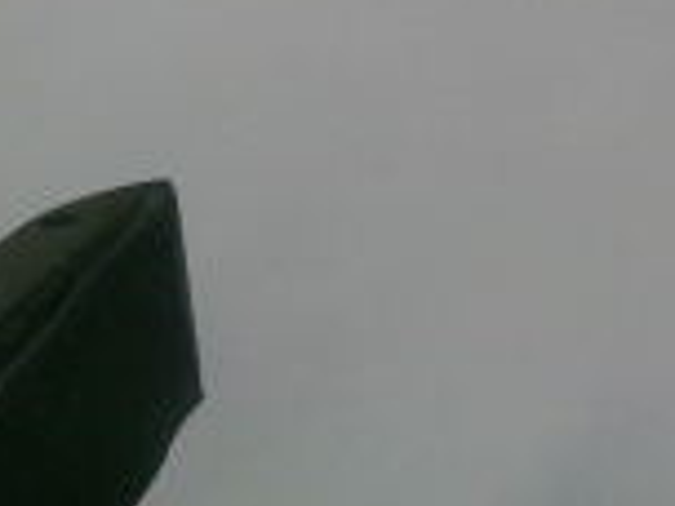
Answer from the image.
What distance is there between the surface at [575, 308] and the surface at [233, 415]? The distance of the surface at [575, 308] from the surface at [233, 415] is about 0.075 metres.
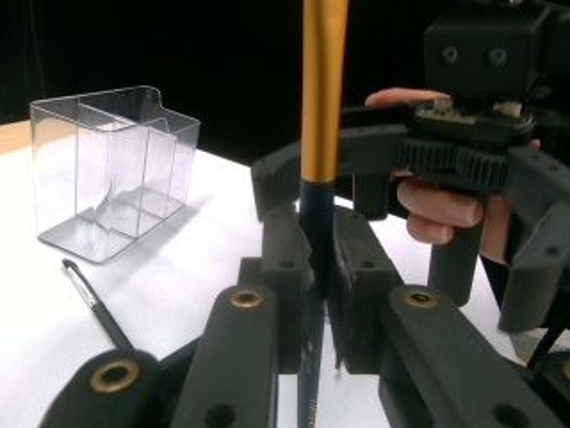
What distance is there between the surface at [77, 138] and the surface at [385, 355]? The distance of the surface at [77, 138] from the surface at [385, 355] is about 0.227 metres.
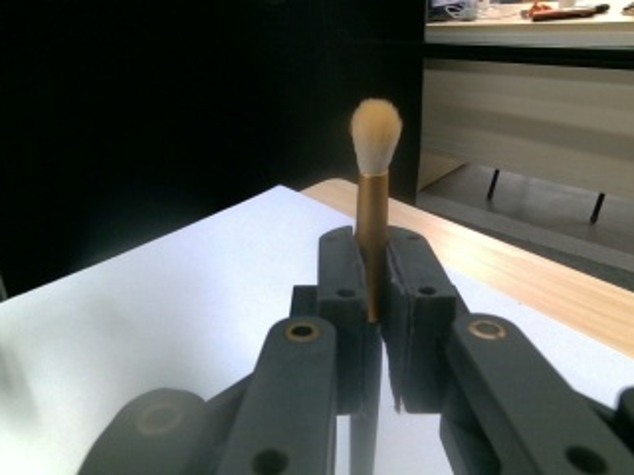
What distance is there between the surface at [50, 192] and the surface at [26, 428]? The distance of the surface at [50, 192] from the surface at [26, 428] is about 0.709 metres.
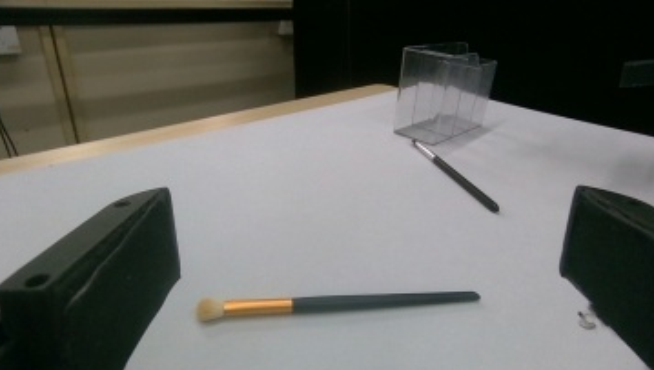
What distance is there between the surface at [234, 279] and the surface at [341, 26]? The distance of the surface at [234, 279] from the surface at [341, 26] is about 1.309 metres.
